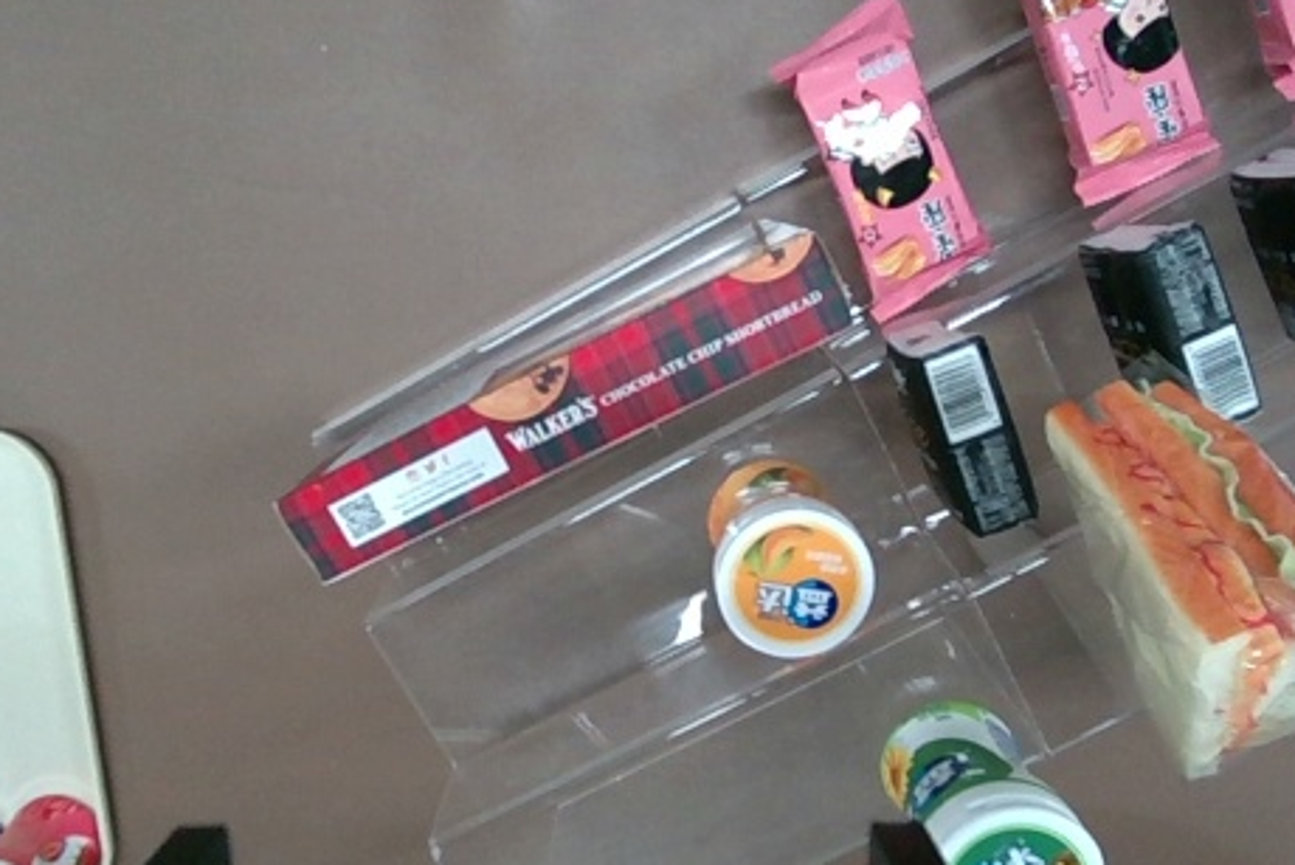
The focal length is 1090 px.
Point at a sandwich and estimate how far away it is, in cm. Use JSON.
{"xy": [1231, 584], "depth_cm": 30.1}
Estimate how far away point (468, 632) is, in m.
0.561
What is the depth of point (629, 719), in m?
0.485
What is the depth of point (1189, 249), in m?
0.374
